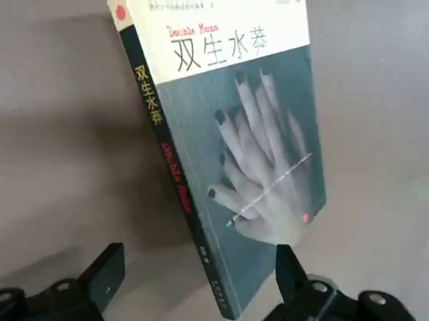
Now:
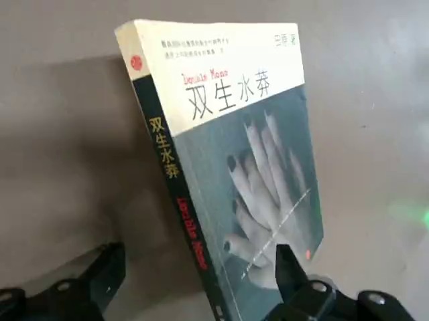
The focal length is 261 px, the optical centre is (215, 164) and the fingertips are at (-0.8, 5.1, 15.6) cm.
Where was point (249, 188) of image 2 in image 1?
[239, 143]
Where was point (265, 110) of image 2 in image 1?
[260, 69]
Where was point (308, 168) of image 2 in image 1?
[310, 133]
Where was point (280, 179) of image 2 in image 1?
[276, 139]
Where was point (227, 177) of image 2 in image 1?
[214, 130]
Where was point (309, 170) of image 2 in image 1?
[311, 135]
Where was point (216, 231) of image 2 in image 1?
[199, 178]
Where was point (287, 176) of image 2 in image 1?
[285, 138]
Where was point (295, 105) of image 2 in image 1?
[297, 67]
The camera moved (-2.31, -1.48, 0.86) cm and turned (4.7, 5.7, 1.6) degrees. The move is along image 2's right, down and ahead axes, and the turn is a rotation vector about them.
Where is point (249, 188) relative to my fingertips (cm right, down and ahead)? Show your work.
In image 1: (239, 143)
Lens distortion: small
Corrected for the turn = (239, 143) rotated by (-4.7, -5.7, -1.6) degrees = (213, 164)
Parallax in x = 213 - 249 = -36 px
Pixels from centre = 213 - 215 = -2 px
Depth = (focal length · move right - pixels from centre · move ahead) / parallax = (261 · (-2.31) - (-2) · 0.86) / (-36) = (-602.91 - (-1.72)) / (-36) = -601.19 / (-36) = 16.7 cm
Right of the camera = (x - centre x) · depth / focal length = (249 - 215) · 16.7 / 261 = 2.2 cm
Down from the camera = (y - centre y) · depth / focal length = (188 - 164) · 16.7 / 261 = 1.5 cm
Offset = (right, down, depth) - fingertips = (2.2, 1.5, 16.7) - (-0.8, 5.1, 15.6) = (3.0, -3.6, 1.1) cm
Would closing now pinch that exact spot? no
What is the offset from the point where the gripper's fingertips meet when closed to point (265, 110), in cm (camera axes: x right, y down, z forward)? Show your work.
In image 1: (260, 69)
Lens distortion: small
Corrected for the turn = (260, 69) rotated by (-4.7, -5.7, -1.6) degrees = (231, 93)
Parallax in x = 231 - 265 = -34 px
Pixels from centre = 231 - 215 = 16 px
Depth = (focal length · move right - pixels from centre · move ahead) / parallax = (261 · (-2.31) - 16 · 0.86) / (-34) = (-602.91 - 13.76) / (-34) = -616.67 / (-34) = 18.1 cm
Right of the camera = (x - centre x) · depth / focal length = (265 - 215) · 18.1 / 261 = 3.5 cm
Down from the camera = (y - centre y) · depth / focal length = (110 - 164) · 18.1 / 261 = -3.7 cm
Offset = (right, down, depth) - fingertips = (3.5, -3.7, 18.1) - (-0.8, 5.1, 15.6) = (4.3, -8.8, 2.5) cm
Would closing now pinch that exact spot? no
